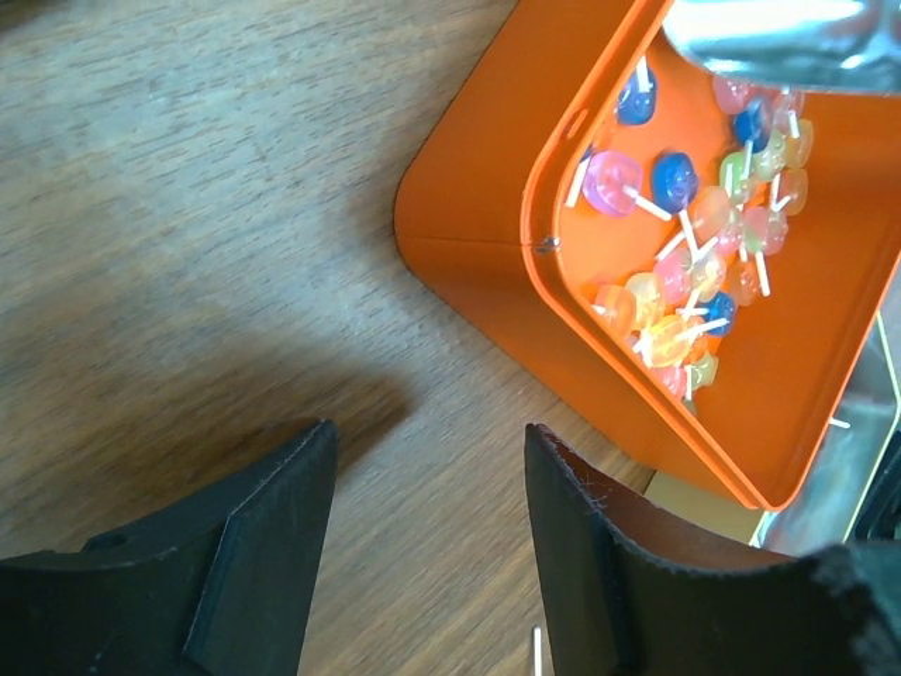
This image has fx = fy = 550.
**Compute the distance between the fingertips and the orange tray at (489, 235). Roughly is fine.**
2 inches

